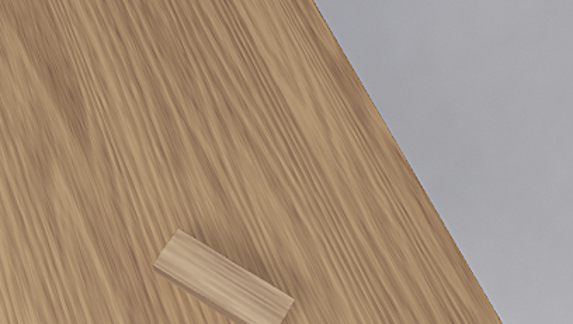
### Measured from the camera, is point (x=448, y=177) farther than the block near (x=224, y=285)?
yes

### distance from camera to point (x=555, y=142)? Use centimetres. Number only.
158.0

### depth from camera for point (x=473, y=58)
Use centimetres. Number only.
166.7

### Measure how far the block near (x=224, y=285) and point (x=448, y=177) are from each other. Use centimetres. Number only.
117.3

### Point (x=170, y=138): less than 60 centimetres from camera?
yes

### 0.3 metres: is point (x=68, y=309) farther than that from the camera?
yes

